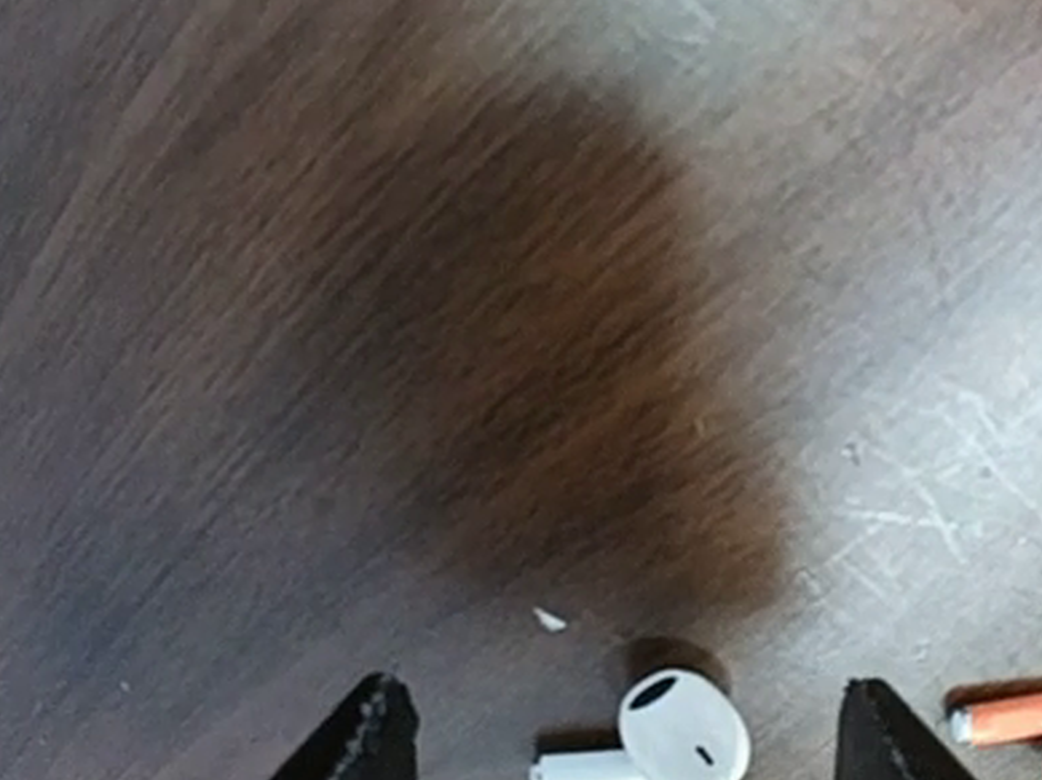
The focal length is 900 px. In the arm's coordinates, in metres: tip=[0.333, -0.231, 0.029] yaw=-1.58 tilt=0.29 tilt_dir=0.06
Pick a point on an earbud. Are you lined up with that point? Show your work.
Earbud: pixel (684, 751)
Spot straight below the gripper: (627, 632)
Error right in the picture ≈ 0.008 m
Error up in the picture ≈ -0.017 m
Picture right, in the arm's axes = (cos(yaw), sin(yaw)) = (cos(-1.58), sin(-1.58)) = (-0.009, -1.000)
Picture up, in the arm's axes = (-sin(yaw), cos(yaw)) = (1.000, -0.009)
Move = error right · picture right + error up · picture up = 0.008 · (-0.009, -1.000) + (-0.017) · (1.000, -0.009) = (-0.017, -0.008) m
Goal = tip + move = (0.333, -0.231) + (-0.017, -0.008) = (0.316, -0.239) m
Length of the move = √((-0.017)² + (-0.008)²) = 0.019 m
Lined up (within 0.02 m)? 0.019 < 0.02, so yes
